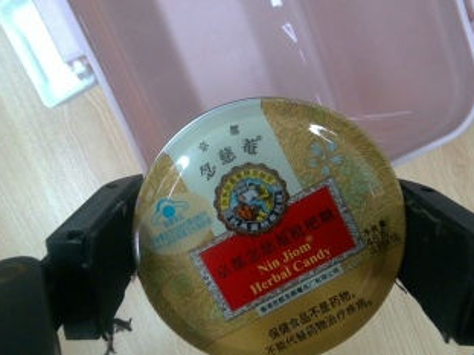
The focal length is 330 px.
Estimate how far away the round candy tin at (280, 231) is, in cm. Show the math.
Real span ≈ 6.4 cm
Endpoints: (137, 231), (404, 231)
Span in the image = 404 − 137 = 267 px
Depth = focal length × real span / span in the image = 330 × 6.4 / 267 = 7.9 cm
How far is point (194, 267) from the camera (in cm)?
7.8
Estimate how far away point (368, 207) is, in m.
0.078
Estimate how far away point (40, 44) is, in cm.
13.6
